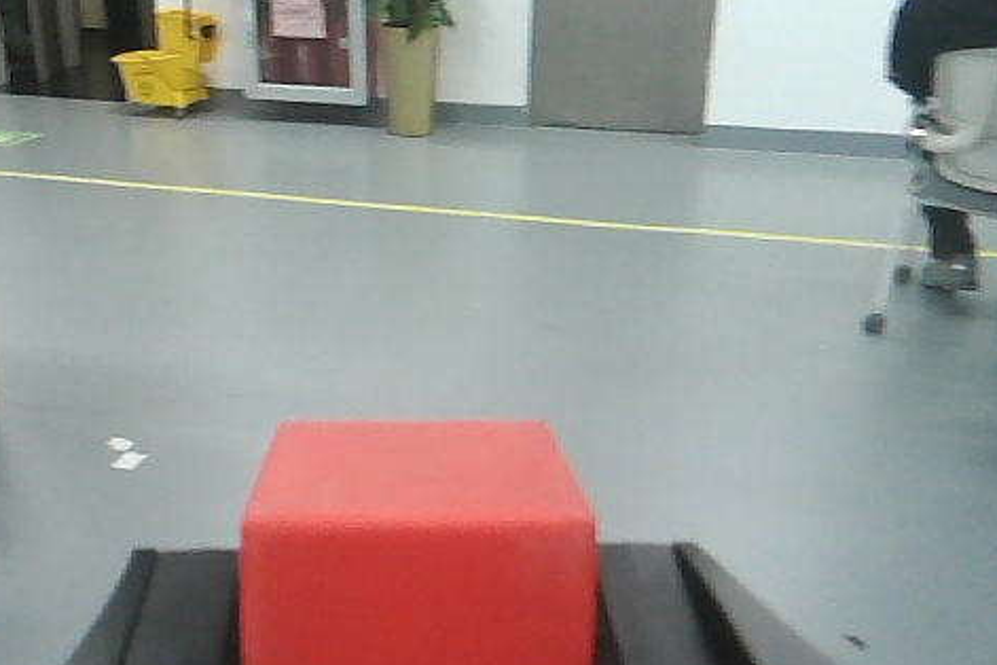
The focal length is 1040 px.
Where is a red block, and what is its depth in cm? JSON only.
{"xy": [420, 558], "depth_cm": 9.2}
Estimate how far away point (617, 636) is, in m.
0.09
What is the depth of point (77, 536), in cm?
190.4
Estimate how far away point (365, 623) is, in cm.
9.3
